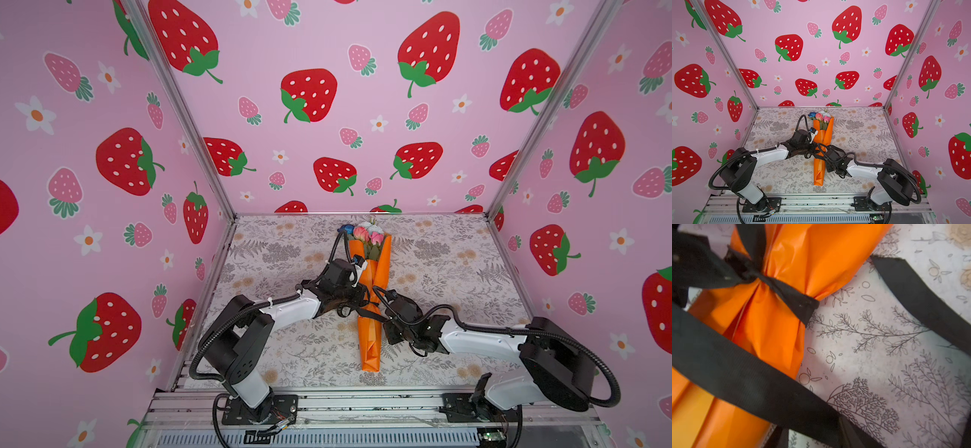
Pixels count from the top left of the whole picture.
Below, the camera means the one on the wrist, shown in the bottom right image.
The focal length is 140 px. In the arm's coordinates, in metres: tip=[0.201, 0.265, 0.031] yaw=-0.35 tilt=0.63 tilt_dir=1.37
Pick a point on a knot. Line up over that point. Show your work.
Knot: pixel (753, 275)
Going straight down, the gripper lands at: (814, 416)
Offset right in the image ≈ -0.029 m
Offset up in the image ≈ 0.085 m
Image right, in the arm's axes = (cos(yaw), sin(yaw)) = (cos(-0.35), sin(-0.35)) = (0.939, -0.343)
Image up, in the arm's axes = (-sin(yaw), cos(yaw)) = (0.343, 0.939)
Move = offset right * image right + offset up * image up = -0.029 * (0.939, -0.343) + 0.085 * (0.343, 0.939) = (0.002, 0.090) m
Goal = tip + move = (0.201, 0.265) + (0.002, 0.090) = (0.203, 0.355) m
Length of the move = sqrt(0.002^2 + 0.090^2) = 0.090 m
Already lined up (within 0.02 m)? 0.090 >= 0.02, so no
